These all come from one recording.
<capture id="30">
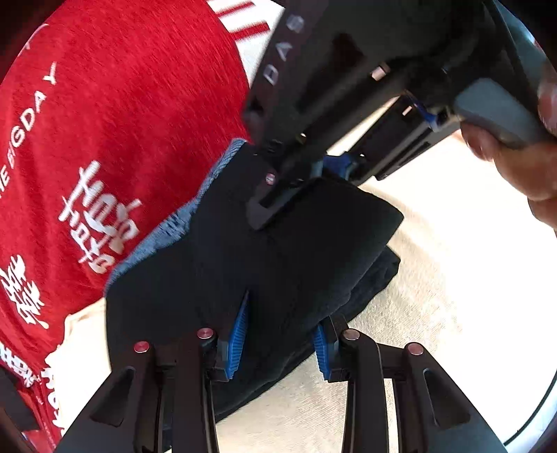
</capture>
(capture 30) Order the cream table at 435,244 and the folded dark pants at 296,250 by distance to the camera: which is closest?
The folded dark pants

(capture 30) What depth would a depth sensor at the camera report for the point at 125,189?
228 millimeters

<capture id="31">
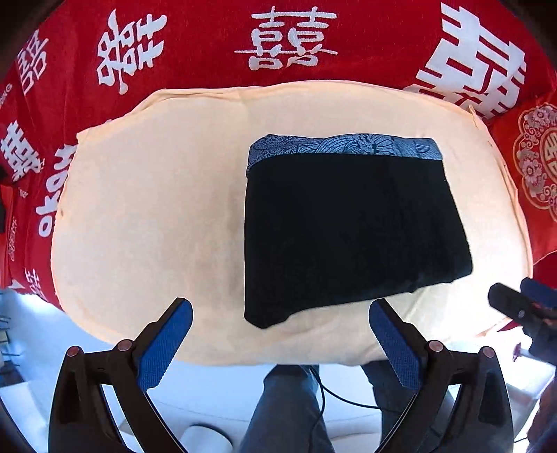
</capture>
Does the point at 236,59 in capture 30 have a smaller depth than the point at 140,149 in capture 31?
Yes

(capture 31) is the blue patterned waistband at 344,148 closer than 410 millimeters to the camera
Yes

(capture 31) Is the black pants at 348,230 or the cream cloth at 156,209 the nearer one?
The black pants

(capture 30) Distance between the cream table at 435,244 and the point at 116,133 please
378 millimeters

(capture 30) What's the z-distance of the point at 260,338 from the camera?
109 millimeters

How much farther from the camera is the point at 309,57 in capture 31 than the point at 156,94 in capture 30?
105 millimeters

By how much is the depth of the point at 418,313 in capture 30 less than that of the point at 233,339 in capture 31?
74 millimeters

